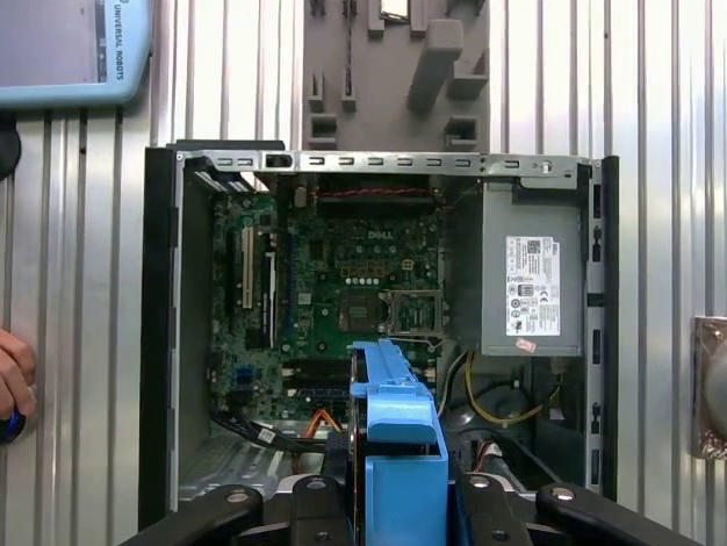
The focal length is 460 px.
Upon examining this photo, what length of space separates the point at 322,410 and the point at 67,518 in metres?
0.318

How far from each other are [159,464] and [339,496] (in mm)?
283

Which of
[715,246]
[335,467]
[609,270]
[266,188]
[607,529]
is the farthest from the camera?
[715,246]

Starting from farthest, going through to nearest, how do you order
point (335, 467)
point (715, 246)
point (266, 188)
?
1. point (715, 246)
2. point (266, 188)
3. point (335, 467)

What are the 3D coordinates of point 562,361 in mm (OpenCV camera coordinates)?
(181, 81, 417)

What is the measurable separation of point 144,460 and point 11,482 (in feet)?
0.983

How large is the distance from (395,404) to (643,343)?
507 mm

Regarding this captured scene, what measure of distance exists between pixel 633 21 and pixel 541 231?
35.9 cm

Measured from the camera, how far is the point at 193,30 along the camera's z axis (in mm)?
523

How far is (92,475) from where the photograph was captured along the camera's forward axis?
504 millimetres

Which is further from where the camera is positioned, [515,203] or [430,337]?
[430,337]

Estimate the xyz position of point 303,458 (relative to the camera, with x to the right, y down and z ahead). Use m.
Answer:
(-0.058, 0.181, 0.446)

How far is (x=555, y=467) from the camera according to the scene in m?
0.413

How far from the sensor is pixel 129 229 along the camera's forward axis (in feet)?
1.684

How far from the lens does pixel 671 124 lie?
0.533 metres

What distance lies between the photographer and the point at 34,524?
500 mm

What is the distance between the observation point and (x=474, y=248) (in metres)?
0.388

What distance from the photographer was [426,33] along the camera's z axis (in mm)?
384

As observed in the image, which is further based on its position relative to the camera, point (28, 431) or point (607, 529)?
point (28, 431)

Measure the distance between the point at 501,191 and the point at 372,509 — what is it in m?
0.296

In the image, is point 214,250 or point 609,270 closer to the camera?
point 609,270

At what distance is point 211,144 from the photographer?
37.2 cm

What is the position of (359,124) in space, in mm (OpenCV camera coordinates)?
(-5, -165, 515)
